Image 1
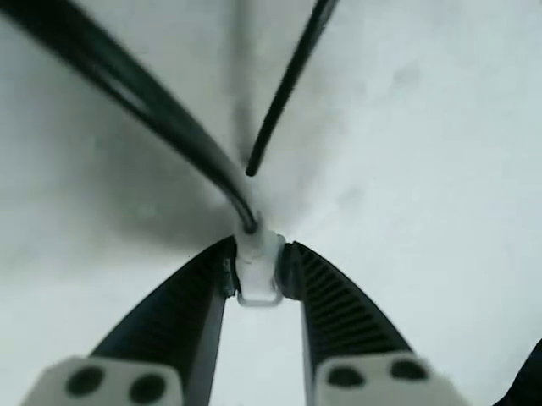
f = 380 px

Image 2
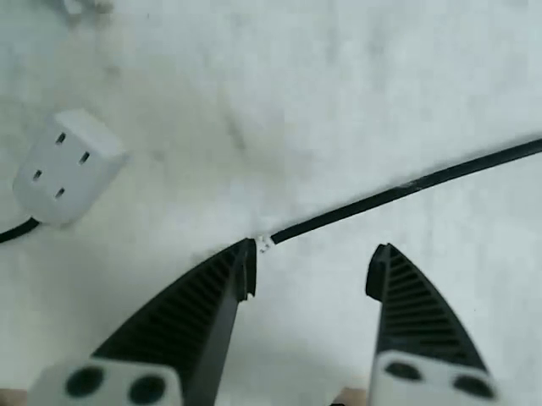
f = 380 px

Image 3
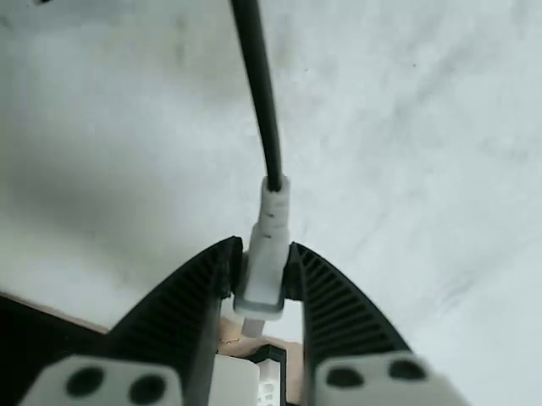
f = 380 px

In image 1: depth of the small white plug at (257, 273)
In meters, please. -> Approximately 0.123m.
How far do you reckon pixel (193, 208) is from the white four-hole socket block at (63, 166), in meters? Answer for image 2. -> It's about 0.066m.
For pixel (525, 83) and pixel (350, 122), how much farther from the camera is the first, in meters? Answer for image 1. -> 0.043m.
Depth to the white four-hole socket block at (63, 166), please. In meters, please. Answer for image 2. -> Maybe 0.189m.
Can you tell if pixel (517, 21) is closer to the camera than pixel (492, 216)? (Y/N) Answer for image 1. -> Y
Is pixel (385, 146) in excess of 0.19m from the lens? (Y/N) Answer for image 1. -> N
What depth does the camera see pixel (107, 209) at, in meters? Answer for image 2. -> Looks like 0.202m.
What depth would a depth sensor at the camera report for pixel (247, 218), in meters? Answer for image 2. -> Depth: 0.193m.
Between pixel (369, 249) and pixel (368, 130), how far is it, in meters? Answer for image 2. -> The distance is about 0.059m.
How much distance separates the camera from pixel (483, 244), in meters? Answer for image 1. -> About 0.252m from the camera.
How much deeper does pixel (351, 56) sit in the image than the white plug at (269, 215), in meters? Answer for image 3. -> by 0.033m
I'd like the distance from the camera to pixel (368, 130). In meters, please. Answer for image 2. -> The camera is 0.170m from pixel (368, 130).
